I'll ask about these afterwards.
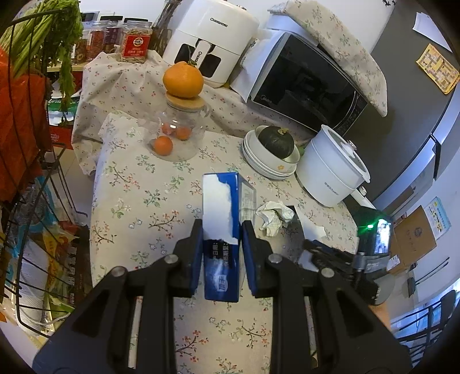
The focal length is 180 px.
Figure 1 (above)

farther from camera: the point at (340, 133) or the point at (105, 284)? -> The point at (340, 133).
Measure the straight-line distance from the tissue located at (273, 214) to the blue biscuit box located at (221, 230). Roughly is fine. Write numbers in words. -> Twenty-six centimetres.
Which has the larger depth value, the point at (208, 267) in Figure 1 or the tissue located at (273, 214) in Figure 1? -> The tissue located at (273, 214) in Figure 1.
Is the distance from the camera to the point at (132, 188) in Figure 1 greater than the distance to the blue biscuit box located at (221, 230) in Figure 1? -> Yes.
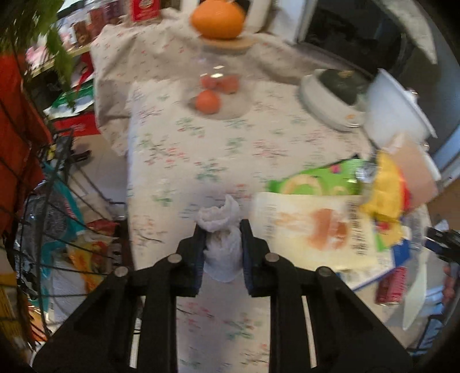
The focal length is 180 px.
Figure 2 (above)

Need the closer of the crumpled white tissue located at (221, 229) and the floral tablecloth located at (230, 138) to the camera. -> The crumpled white tissue.
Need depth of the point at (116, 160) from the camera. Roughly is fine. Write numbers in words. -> Fifty-six centimetres.
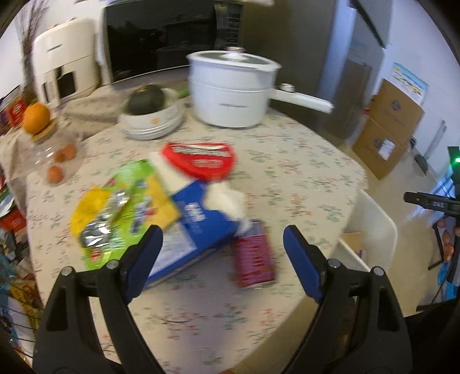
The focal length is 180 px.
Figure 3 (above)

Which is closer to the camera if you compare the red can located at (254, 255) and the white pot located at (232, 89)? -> The red can.
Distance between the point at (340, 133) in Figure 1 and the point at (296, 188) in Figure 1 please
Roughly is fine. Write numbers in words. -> Thirty-five centimetres.
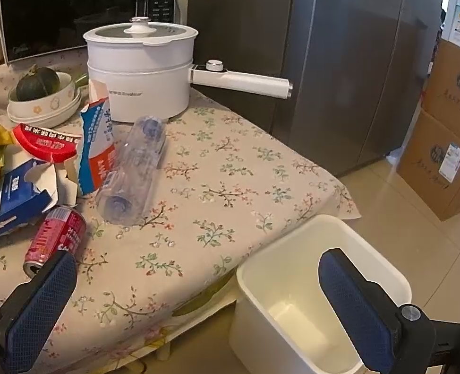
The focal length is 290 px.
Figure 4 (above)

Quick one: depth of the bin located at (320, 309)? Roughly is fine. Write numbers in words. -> Forty-nine centimetres.
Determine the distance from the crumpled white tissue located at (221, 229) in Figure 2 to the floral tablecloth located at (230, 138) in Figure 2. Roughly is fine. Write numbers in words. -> Eighteen centimetres.
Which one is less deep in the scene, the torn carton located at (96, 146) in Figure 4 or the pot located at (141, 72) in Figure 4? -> The torn carton.
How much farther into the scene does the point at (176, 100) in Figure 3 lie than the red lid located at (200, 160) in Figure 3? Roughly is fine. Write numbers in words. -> Thirteen centimetres.
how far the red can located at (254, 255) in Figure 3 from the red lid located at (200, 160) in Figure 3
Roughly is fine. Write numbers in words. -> Fifteen centimetres.
